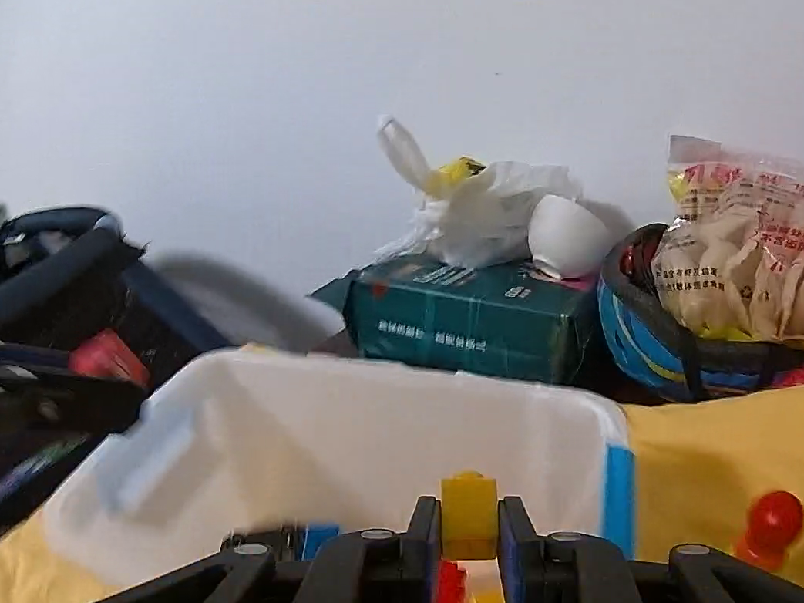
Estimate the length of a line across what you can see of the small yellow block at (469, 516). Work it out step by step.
Actual size ≈ 2.1 cm
Edges: (468, 472), (470, 560)
Apparent size = √((470 − 468)² + (560 − 472)²) = 88 px
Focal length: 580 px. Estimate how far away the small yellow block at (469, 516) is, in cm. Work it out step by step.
Distance = focal length × actual size / apparent size = 580 × 2.1 / 88 = 13.8 cm
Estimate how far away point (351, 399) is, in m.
0.332
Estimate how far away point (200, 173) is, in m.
0.899
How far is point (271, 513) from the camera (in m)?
0.382
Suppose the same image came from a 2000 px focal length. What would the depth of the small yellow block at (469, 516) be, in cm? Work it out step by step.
Distance = focal length × actual size / apparent size = 2000 × 2.1 / 88 = 47.7 cm
